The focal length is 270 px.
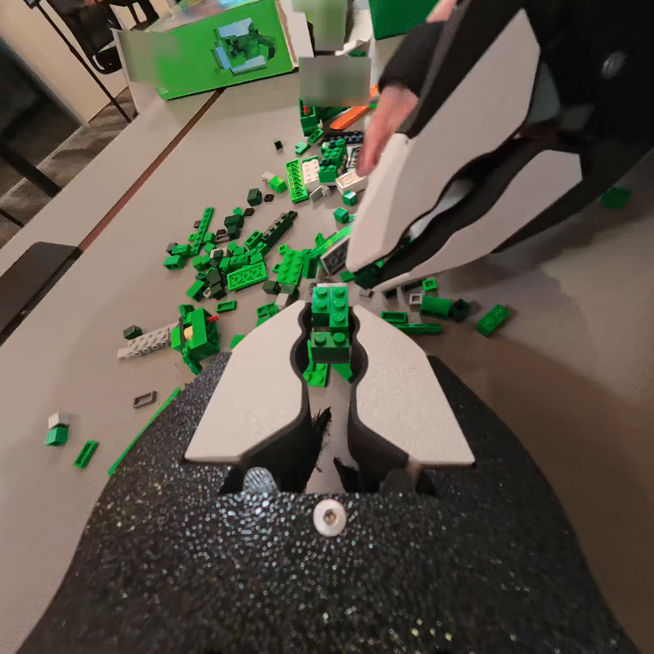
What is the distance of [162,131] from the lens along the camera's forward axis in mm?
430

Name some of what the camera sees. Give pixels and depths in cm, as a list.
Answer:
- plain grey table (106, 354): 22.7 cm

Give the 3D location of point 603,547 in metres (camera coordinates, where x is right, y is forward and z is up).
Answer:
(0.107, 0.106, -0.085)

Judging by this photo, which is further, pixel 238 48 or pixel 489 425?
pixel 238 48

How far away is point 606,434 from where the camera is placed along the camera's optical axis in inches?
4.79

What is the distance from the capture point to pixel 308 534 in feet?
0.156

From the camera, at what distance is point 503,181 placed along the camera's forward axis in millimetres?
106

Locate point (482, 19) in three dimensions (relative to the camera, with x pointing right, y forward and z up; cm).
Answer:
(4.3, 7.7, 8.6)

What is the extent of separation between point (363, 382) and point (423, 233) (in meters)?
0.084

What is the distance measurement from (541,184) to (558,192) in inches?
0.40

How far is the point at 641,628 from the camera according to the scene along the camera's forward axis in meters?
0.095

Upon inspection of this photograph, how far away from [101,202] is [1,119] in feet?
12.880

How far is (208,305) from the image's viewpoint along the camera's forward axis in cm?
22.5

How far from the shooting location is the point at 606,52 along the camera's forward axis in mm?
83

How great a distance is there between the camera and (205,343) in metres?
0.187

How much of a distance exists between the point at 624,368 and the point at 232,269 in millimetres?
256

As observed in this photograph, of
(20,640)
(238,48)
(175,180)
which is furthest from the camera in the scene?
(238,48)

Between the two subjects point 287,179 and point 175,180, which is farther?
point 175,180
